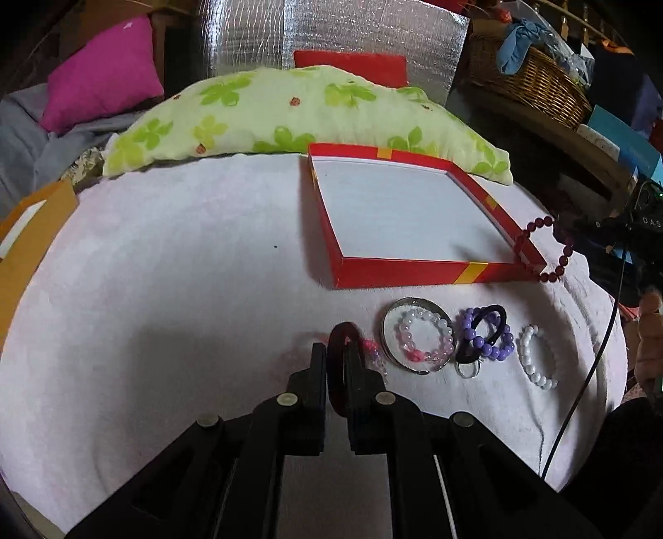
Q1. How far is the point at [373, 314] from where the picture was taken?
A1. Approximately 191 mm.

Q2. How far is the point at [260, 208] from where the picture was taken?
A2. Approximately 264 mm.

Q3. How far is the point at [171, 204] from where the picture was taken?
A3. Approximately 255 mm.

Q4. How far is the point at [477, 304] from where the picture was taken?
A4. Approximately 210 mm.

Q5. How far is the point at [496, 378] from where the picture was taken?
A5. Approximately 163 mm.

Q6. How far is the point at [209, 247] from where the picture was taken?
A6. Approximately 214 mm.

